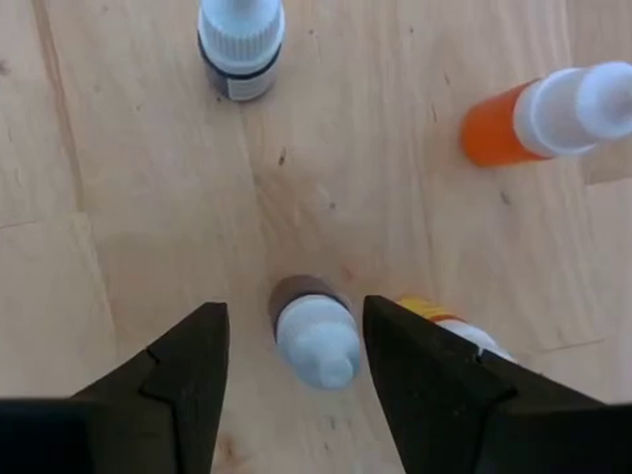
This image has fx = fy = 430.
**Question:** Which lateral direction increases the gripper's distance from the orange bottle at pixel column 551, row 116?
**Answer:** Left

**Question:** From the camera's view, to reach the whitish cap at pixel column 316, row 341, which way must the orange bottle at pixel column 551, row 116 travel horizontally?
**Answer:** Left

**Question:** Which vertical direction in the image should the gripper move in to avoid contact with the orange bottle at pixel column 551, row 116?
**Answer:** Down

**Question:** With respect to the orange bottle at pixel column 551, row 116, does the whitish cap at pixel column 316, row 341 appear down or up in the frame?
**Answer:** Down

